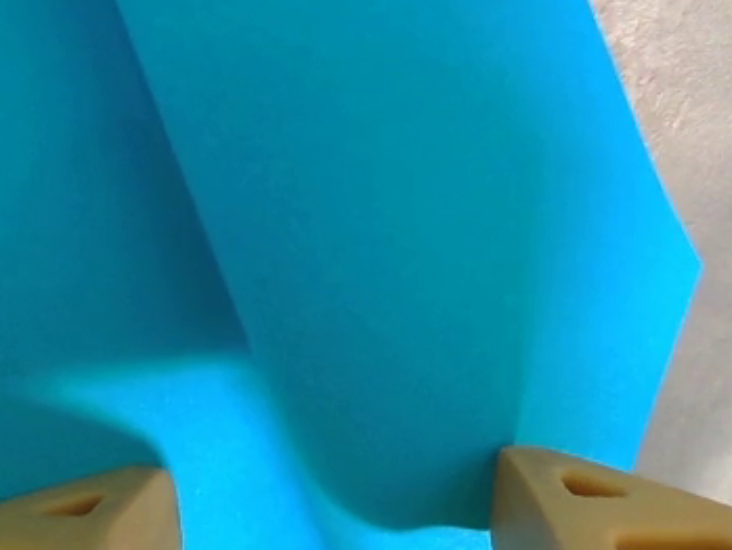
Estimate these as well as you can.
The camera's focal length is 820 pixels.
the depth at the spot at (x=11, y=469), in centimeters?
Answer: 7.7 centimeters, roughly.
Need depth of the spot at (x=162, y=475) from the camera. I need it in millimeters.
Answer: Close to 91 millimeters.
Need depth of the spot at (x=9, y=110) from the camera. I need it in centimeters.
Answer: It's roughly 6.4 centimeters from the lens.
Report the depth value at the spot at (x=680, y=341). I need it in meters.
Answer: The camera is 0.174 meters from the spot at (x=680, y=341).
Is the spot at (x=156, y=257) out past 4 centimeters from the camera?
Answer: yep
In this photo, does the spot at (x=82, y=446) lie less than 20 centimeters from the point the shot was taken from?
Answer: yep
